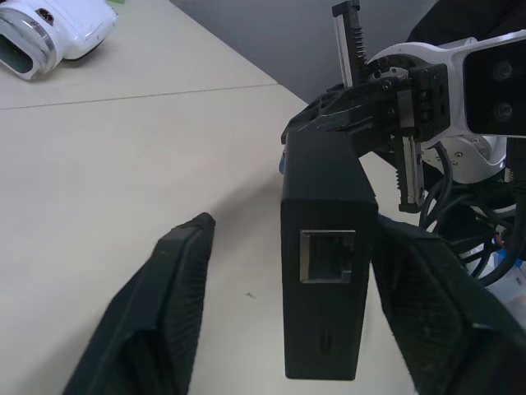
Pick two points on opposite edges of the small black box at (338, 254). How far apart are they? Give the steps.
Actual span ≈ 2.1 cm
Opposite edges: (282, 251), (369, 257)
Apparent span = √((369 − 282)² + (257 − 251)²) = 87 px
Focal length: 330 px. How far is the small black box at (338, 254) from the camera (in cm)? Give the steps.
Distance = focal length × actual span ÷ apparent span = 330 × 2.1 ÷ 87 = 8.0 cm
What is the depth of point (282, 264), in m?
0.083
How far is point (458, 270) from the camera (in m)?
0.067
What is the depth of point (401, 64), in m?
0.167
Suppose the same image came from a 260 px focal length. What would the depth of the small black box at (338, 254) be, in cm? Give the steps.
Distance = focal length × actual span ÷ apparent span = 260 × 2.1 ÷ 87 = 6.3 cm
